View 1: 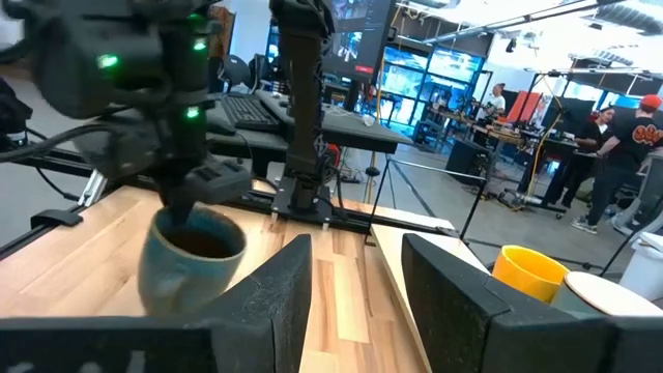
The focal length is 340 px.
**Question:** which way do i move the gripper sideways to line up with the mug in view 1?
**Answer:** Left

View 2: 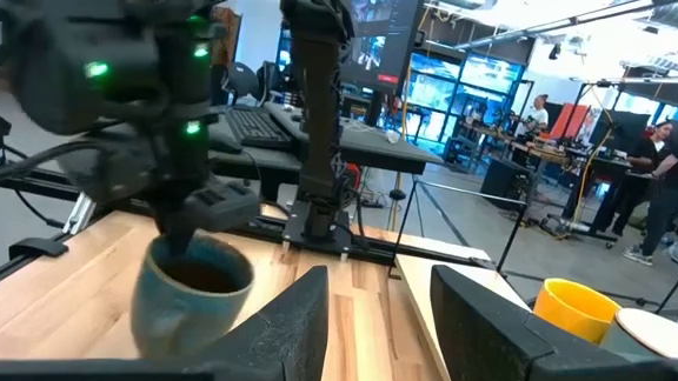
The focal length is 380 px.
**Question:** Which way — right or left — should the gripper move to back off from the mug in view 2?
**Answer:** Right

